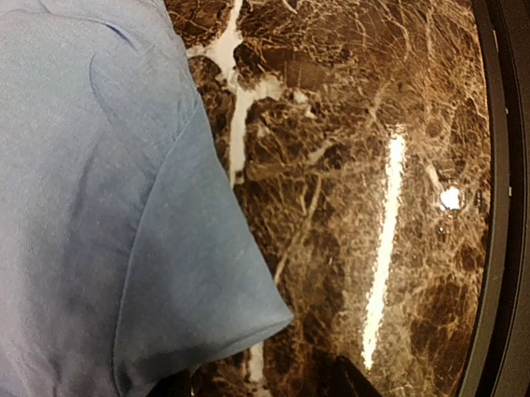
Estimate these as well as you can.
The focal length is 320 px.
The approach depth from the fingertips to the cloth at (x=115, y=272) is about 2 cm.
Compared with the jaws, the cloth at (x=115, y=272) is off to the left.
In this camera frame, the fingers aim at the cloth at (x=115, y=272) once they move up.
